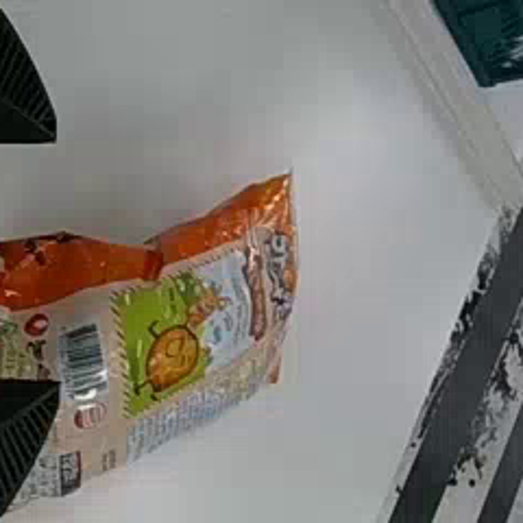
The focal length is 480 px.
For someone facing the lens head-on, which arm, right or left, would have to reach across their body to touch the orange-red snack bag located at (149, 321)?

Left

If the camera panned right, would the barcode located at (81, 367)'s distance from the centre of the view grow?

Yes

If the right half of the photo were blacked out, could you still see the barcode?

Yes

